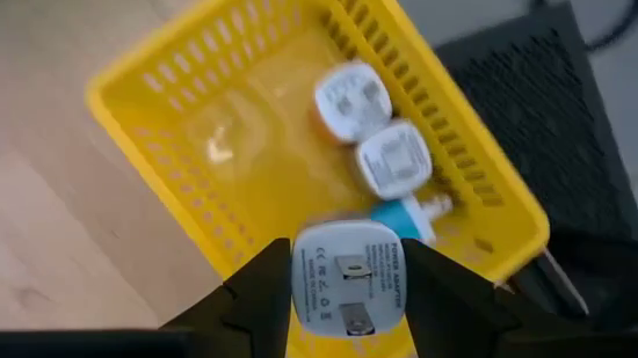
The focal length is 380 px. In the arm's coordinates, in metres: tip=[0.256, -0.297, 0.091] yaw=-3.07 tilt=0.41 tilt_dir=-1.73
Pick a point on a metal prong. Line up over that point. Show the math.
Metal prong: pixel (359, 320)
Where the gripper would land: (344, 253)
Gap right in the image ≈ 0.001 m
Gap up in the image ≈ -0.015 m
Image right, in the arm's axes = (cos(yaw), sin(yaw)) = (cos(-3.07), sin(-3.07)) = (-0.997, -0.072)
Image up, in the arm's axes = (-sin(yaw), cos(yaw)) = (0.072, -0.997)
Move = gap right × image right + gap up × image up = 0.001 × (-0.997, -0.072) + (-0.015) × (0.072, -0.997) = (-0.002, 0.015) m
New position = tip + move = (0.256, -0.297) + (-0.002, 0.015) = (0.254, -0.282) m
Distance to move = √((-0.002)² + 0.015²) = 0.015 m
Already lined up (within 0.02 m)? 0.015 < 0.02, so yes
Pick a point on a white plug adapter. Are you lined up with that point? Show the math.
White plug adapter: pixel (348, 283)
Where the gripper would land: (344, 253)
Gap right in the image ≈ -0.002 m
Gap up in the image ≈ -0.006 m
Image right, in the arm's axes = (cos(yaw), sin(yaw)) = (cos(-3.07), sin(-3.07)) = (-0.997, -0.072)
Image up, in the arm's axes = (-sin(yaw), cos(yaw)) = (0.072, -0.997)
Move = gap right × image right + gap up × image up = -0.002 × (-0.997, -0.072) + (-0.006) × (0.072, -0.997) = (0.002, 0.006) m
New position = tip + move = (0.256, -0.297) + (0.002, 0.006) = (0.258, -0.291) m
Distance to move = √(0.002² + 0.006²) = 0.006 m
Lined up (within 0.02 m)? 0.006 < 0.02, so yes
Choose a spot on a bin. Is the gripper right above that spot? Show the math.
Bin: pixel (225, 130)
Where the gripper would land: (344, 253)
Gap right in the image ≈ -0.044 m
Gap up in the image ≈ 0.051 m
Image right, in the arm's axes = (cos(yaw), sin(yaw)) = (cos(-3.07), sin(-3.07)) = (-0.997, -0.072)
Image up, in the arm's axes = (-sin(yaw), cos(yaw)) = (0.072, -0.997)
Move = gap right × image right + gap up × image up = -0.044 × (-0.997, -0.072) + 0.051 × (0.072, -0.997) = (0.048, -0.048) m
New position = tip + move = (0.256, -0.297) + (0.048, -0.048) = (0.304, -0.345) m
Distance to move = √(0.048² + (-0.048)²) = 0.068 m
Lined up (within 0.02 m)? 0.068 ≥ 0.02, so no
